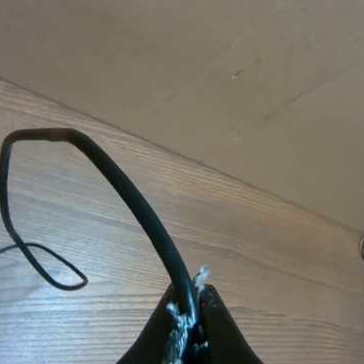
Looking at the plain tan wall at (277, 71) and the table at (257, 253), the one further back is the table.
Comparing how far the surface at (274, 219) and the surface at (300, 135) are from the camera, the farther is the surface at (274, 219).
From the viewpoint of this photo, the surface at (182, 18) is 0.382 m away.
Weighing the surface at (293, 242) against the surface at (52, 316) for camera distance, the nearer is the surface at (52, 316).
Ranking the surface at (205, 221) and the surface at (106, 18) by depth, the farther comes out as the surface at (205, 221).
